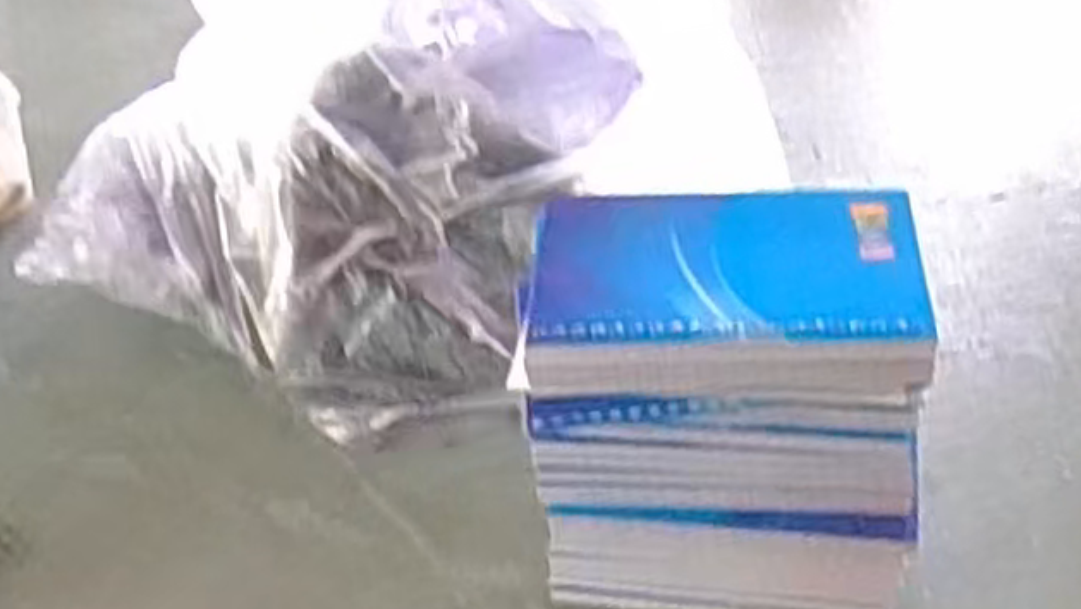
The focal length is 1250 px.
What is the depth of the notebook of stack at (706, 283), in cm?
43.3
